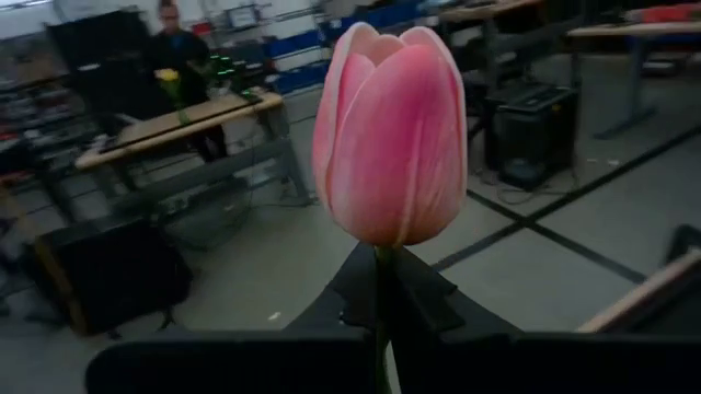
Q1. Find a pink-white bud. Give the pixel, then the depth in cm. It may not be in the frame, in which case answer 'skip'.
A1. 389,132, 8 centimeters

